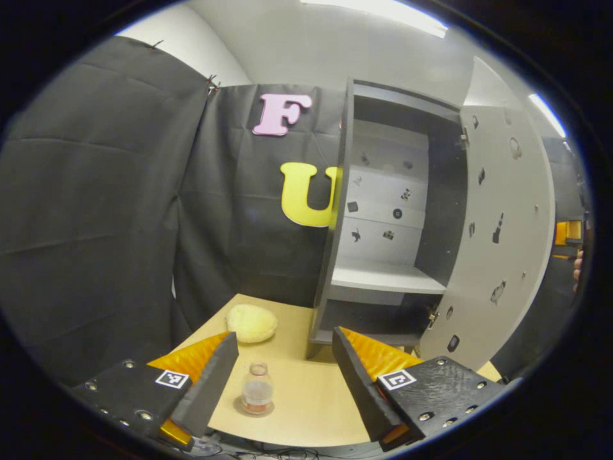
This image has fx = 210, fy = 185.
Q1. What's the distance to the tall cabinet at (389,282) from the camera position? Use cm. Round it.
A1. Somewhere near 54 cm.

Q2. From the camera, how far is the point at (279,232)? Use cm. Round it.
A2. 91 cm or so.

Q3. What's the as-the-crow-flies distance from the tall cabinet at (389,282) to the point at (279,232)? Use cm. Round it.
A3. Close to 54 cm.

Q4. From the camera, how far is the point at (274,264)? Use cm. Round it.
A4. 92 cm.

Q5. What distance is the point at (308,244) from the camera at? Use cm. Round it.
A5. Close to 91 cm.

